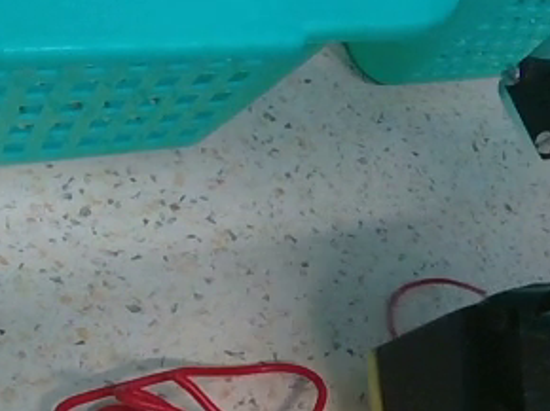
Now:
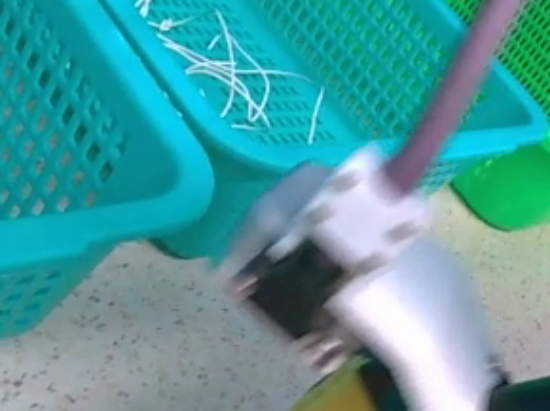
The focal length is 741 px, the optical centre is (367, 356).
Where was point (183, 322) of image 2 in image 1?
[366, 162]
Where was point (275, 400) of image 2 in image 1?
[459, 273]
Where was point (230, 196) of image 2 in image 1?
[466, 6]
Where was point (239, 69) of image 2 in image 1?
out of view
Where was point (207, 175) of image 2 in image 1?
out of view
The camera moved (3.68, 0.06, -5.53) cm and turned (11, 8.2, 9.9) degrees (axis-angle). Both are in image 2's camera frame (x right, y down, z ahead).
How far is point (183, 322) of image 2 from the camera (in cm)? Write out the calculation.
Match in image 1: (366, 162)
Lens distortion: small
Without the rotation = (366, 162) rotated by (-11, -8.2, -9.9) degrees = (240, 319)
Parallax in x = 240 - 183 = 57 px
Pixels from centre = 240 - 367 = -127 px
Depth = (focal length * move right - pixels from centre * move ahead) / parallax = (741 * 3.68 - (-127) * (-5.53)) / 57 = (2726.88 - 702.31) / 57 = 2024.57 / 57 = 35.5 cm
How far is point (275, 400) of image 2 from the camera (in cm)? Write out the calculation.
Match in image 1: (459, 273)
Lens distortion: small
Without the rotation = (459, 273) rotated by (-11, -8.2, -9.9) degrees = (349, 410)
Parallax in x = 349 - 275 = 74 px
Pixels from centre = 349 - 367 = -18 px
Depth = (focal length * move right - pixels from centre * move ahead) / parallax = (741 * 3.68 - (-18) * (-5.53)) / 74 = (2726.88 - 99.54) / 74 = 2627.34 / 74 = 35.5 cm
